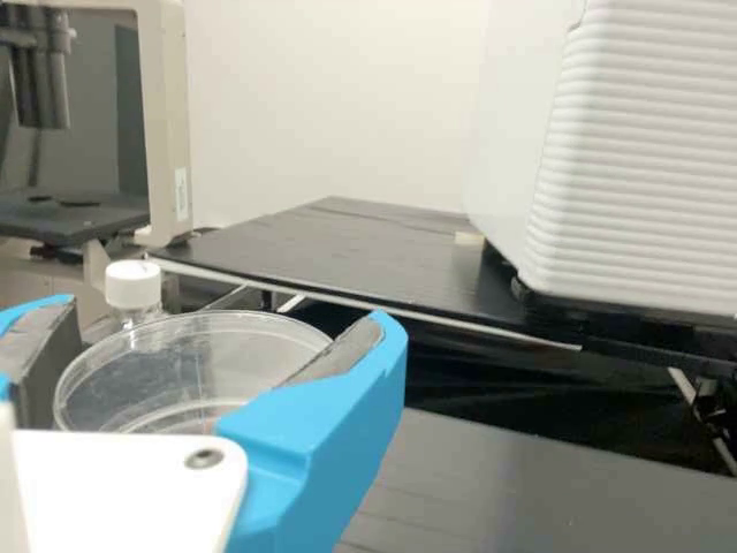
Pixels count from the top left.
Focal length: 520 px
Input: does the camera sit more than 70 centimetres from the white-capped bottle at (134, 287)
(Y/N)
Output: N.
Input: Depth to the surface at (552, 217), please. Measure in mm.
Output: Approximately 333 millimetres.
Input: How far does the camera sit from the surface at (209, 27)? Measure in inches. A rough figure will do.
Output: Approximately 45 inches.
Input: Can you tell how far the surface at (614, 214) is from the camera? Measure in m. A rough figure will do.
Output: Approximately 0.32 metres.
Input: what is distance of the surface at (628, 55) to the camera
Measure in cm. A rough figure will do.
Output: Approximately 30 centimetres.
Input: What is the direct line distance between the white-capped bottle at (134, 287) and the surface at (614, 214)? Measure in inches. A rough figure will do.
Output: Approximately 13 inches.
